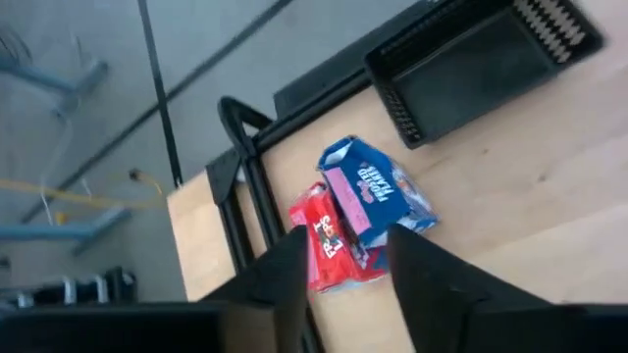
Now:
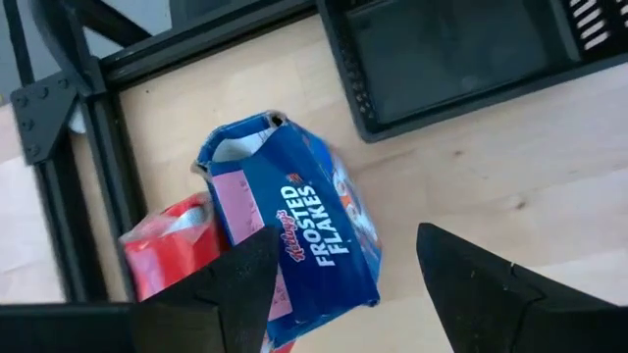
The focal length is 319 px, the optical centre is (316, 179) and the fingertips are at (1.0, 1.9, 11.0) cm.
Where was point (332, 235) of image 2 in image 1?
[385, 185]
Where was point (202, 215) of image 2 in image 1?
[323, 188]
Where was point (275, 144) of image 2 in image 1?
[353, 149]
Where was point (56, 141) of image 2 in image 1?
[230, 189]
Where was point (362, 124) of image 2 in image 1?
[407, 139]
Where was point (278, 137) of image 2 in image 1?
[354, 145]
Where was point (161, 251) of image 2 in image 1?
[306, 208]
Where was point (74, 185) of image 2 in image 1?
[239, 215]
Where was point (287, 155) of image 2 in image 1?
[359, 153]
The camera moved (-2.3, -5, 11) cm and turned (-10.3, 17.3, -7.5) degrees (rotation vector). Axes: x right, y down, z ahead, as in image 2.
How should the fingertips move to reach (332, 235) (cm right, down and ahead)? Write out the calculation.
Same point in image 1: (385, 185)
Lens distortion: small
Corrected for the turn = (385, 185) rotated by (10.3, -17.3, 7.5) degrees = (290, 130)
Disparity in y = 130 - 235 = -105 px
Pixels from centre = 130 - 179 = -49 px
Depth = (focal length * move down - pixels from centre * move ahead) / disparity = (319 * (-5) - (-49) * 11) / (-105) = (-1595 - (-539)) / (-105) = -1056 / (-105) = 10.1 cm
Right of the camera = (x - centre x) * depth / focal length = (332 - 316) * 10.1 / 319 = 0.5 cm
Down from the camera = (y - centre y) * depth / focal length = (235 - 179) * 10.1 / 319 = 1.8 cm
From the fingertips = (right, down, depth) - fingertips = (0.5, 1.8, 10.1) - (1.0, 1.9, 11.0) = (-0.5, -0.1, -0.9) cm
Between the fingers? yes
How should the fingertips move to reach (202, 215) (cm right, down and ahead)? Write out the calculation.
Same point in image 1: (323, 188)
Lens distortion: small
Corrected for the turn = (323, 188) rotated by (10.3, -17.3, 7.5) degrees = (226, 123)
Disparity in y = 123 - 215 = -92 px
Pixels from centre = 123 - 179 = -56 px
Depth = (focal length * move down - pixels from centre * move ahead) / disparity = (319 * (-5) - (-56) * 11) / (-92) = (-1595 - (-616)) / (-92) = -979 / (-92) = 10.6 cm
Right of the camera = (x - centre x) * depth / focal length = (202 - 316) * 10.6 / 319 = -3.8 cm
Down from the camera = (y - centre y) * depth / focal length = (215 - 179) * 10.6 / 319 = 1.2 cm
From the fingertips = (right, down, depth) - fingertips = (-3.8, 1.2, 10.6) - (1.0, 1.9, 11.0) = (-4.8, -0.7, -0.4) cm
Between the fingers? maybe
